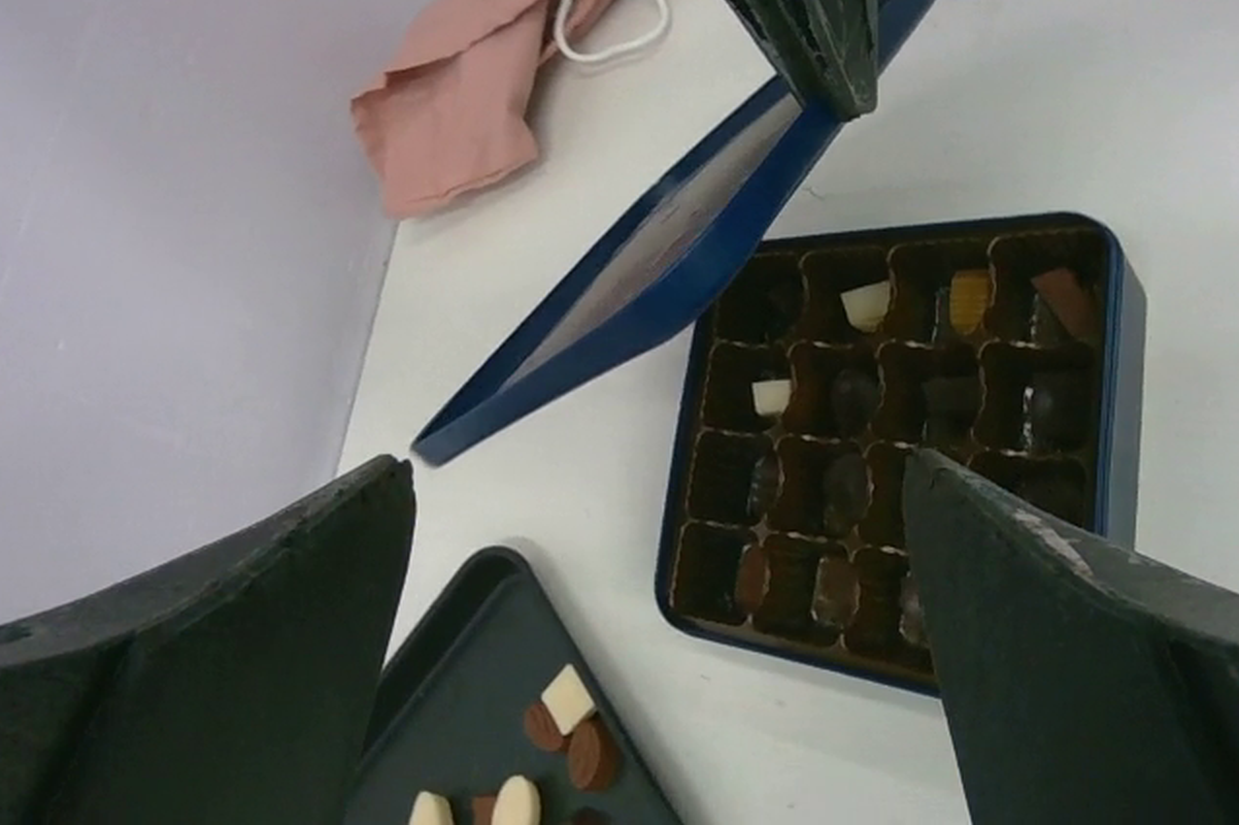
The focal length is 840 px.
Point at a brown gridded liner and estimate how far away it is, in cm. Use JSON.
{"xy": [789, 581], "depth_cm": 36.8}
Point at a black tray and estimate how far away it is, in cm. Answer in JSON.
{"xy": [486, 651], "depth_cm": 51.3}
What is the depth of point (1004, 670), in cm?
10.4
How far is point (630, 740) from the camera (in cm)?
41.5
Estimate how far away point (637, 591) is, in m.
0.457
